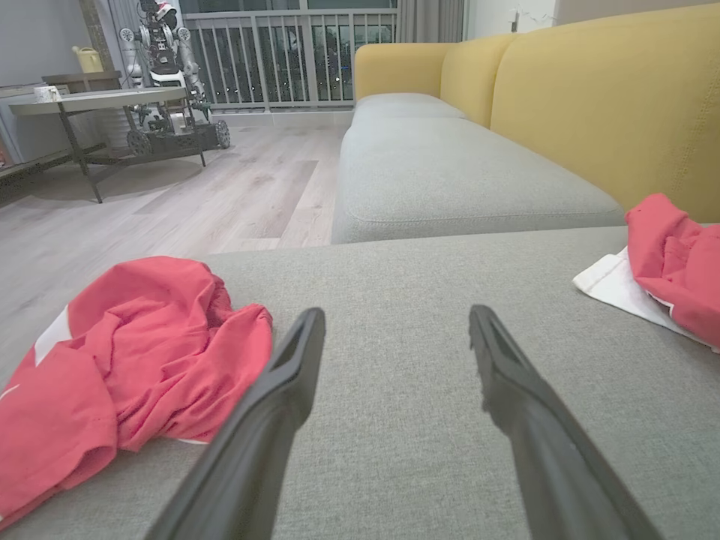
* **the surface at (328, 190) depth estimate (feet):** 6.2
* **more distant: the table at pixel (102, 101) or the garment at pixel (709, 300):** table
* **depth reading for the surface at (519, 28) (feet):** 6.6
